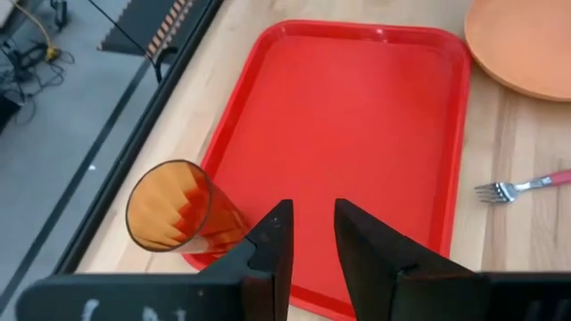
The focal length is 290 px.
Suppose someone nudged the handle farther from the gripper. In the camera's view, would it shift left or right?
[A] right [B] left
A
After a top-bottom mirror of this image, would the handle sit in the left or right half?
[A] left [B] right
B
